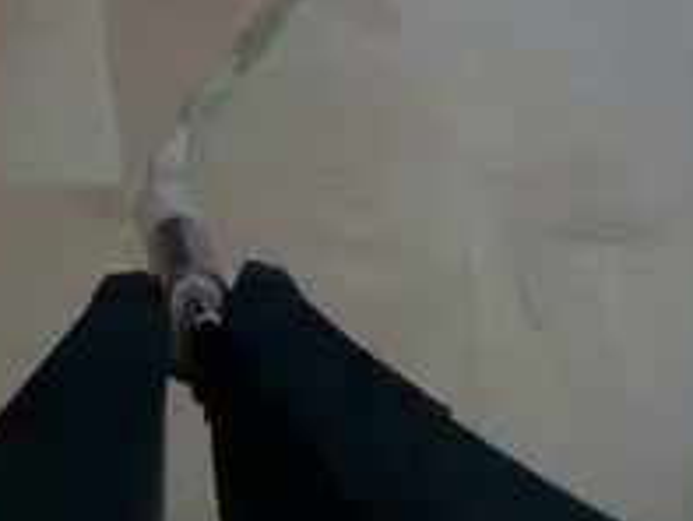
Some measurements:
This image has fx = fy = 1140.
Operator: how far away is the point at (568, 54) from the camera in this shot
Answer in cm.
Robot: It's about 33.4 cm away.
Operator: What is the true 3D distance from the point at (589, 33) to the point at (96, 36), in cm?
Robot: The distance is about 14.1 cm.
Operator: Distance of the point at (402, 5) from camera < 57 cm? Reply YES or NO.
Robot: YES
